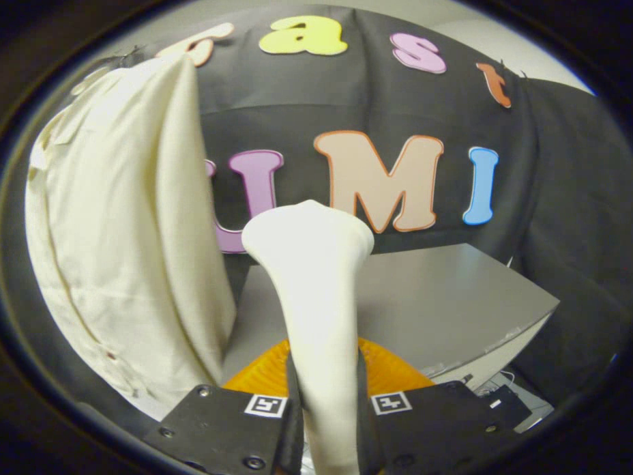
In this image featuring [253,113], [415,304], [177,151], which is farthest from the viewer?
[253,113]

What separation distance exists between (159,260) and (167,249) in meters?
0.01

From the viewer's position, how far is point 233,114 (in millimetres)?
425

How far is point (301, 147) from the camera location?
18.85 inches

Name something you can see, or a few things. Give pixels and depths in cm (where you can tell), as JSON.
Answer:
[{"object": "grey table", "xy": [455, 301], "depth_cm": 28.1}, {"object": "garment steamer", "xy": [317, 295]}, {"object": "cream garment", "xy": [121, 226]}]

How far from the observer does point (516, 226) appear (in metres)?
0.65

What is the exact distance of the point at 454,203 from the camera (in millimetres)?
594

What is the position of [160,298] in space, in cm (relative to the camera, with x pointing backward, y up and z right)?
(-15.6, -5.9, -13.9)

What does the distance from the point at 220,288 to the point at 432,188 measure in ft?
1.95

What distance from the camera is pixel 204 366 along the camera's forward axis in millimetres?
186

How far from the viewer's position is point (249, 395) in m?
0.06

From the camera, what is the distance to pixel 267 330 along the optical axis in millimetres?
262

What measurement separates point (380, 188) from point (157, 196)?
501 mm

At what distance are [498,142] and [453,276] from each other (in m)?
0.63

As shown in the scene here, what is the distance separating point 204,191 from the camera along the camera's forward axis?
0.19 m

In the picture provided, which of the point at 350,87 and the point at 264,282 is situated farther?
the point at 350,87

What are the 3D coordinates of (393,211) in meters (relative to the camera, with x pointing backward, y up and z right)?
(-0.582, 0.084, 0.210)

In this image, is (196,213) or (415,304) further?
(415,304)
